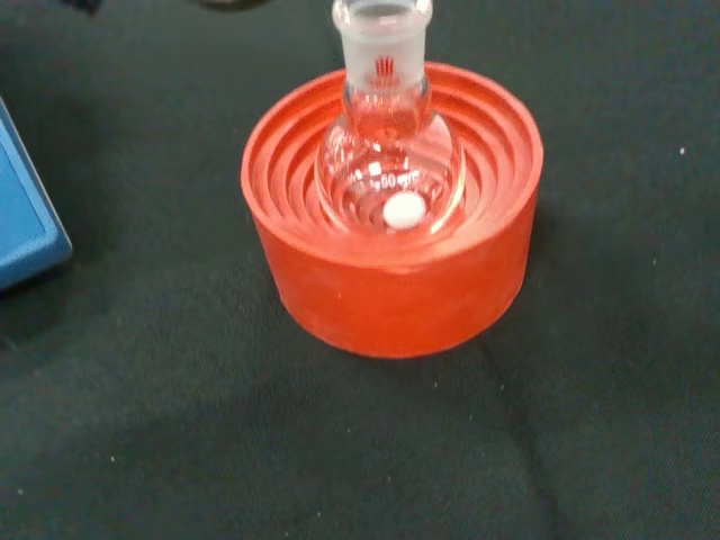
[request] Of the small white pellet @ (405, 212) and the surface at (123, 287), which sits deeper in the scene?
[reply] the surface at (123, 287)
[request] How much distance separates the camera from the surface at (27, 233)? [inches]
[reply] about 9.5 inches
[request] Given 20 inches, is the surface at (140, 198) nearer the camera than that?
[reply] yep
[request] Range to the surface at (623, 117)? [inches]
[reply] about 11.4 inches
